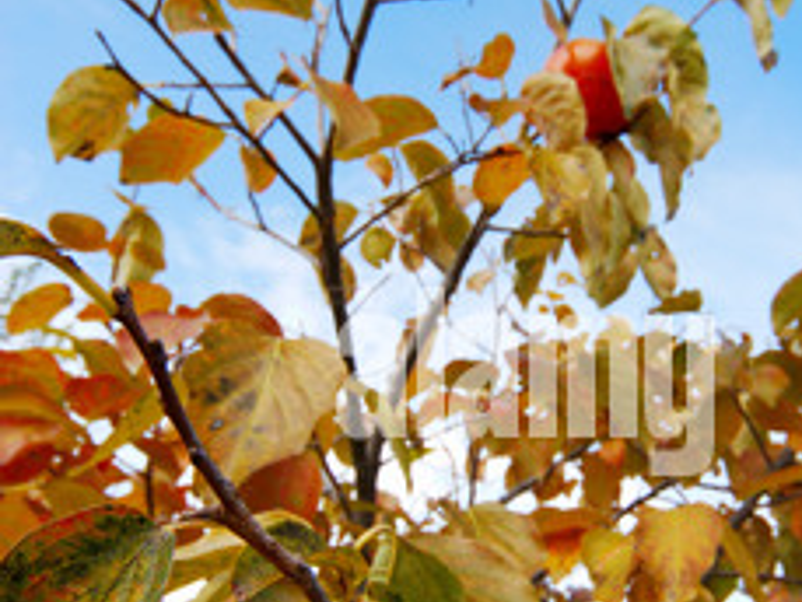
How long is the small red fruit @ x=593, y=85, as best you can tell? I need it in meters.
0.063 metres, roughly.
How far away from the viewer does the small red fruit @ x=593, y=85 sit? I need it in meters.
Approximately 0.834 metres.
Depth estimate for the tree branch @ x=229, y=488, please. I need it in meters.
0.303 metres or so.
